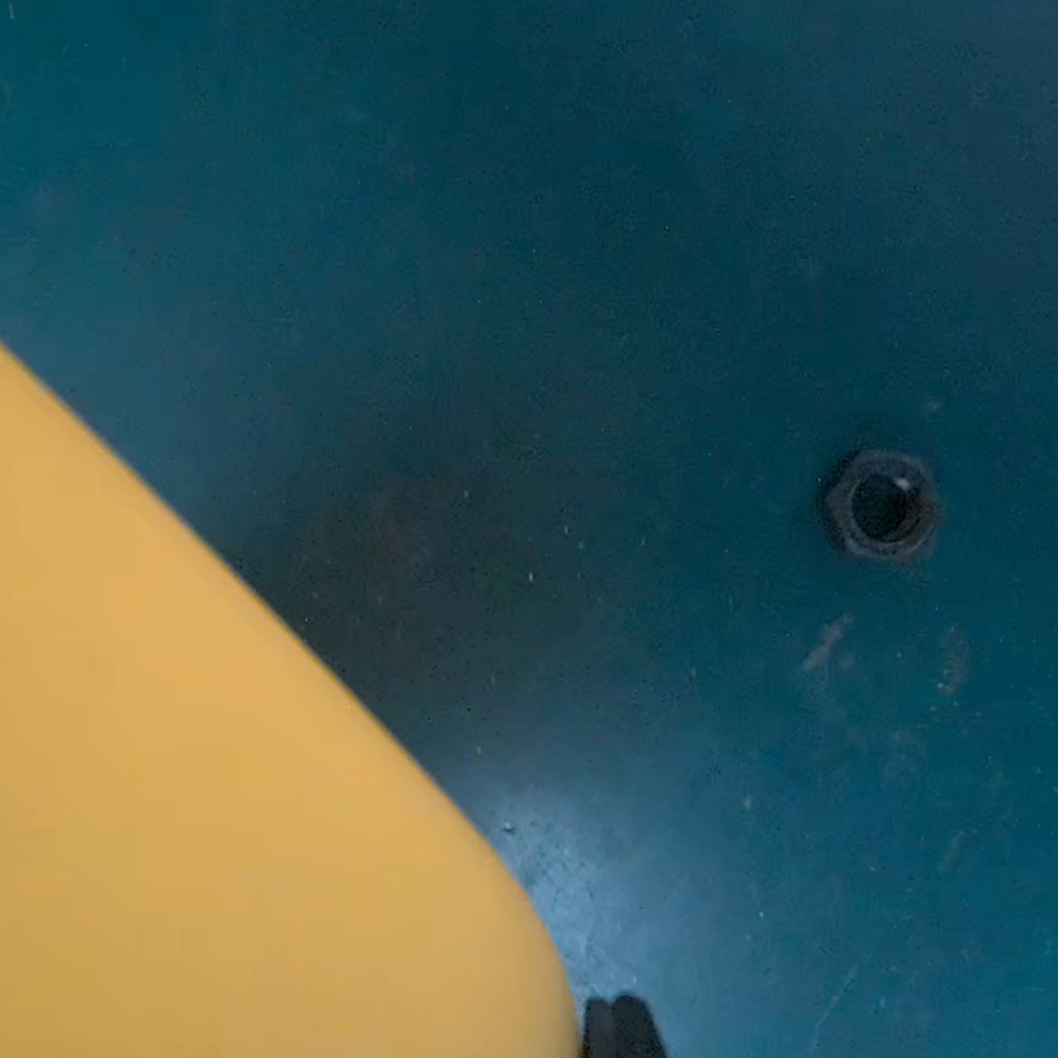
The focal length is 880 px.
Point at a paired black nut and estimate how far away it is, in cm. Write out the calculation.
Location: (880, 501)
Endpoints: (824, 505), (940, 505)
Apparent span = 940 - 824 = 116 px
Actual span ≈ 2.7 cm
Depth = focal length × actual span / apparent span = 880 × 2.7 / 116 = 20.5 cm
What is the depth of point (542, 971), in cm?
9.0
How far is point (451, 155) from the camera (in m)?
0.23
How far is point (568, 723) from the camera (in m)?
0.23
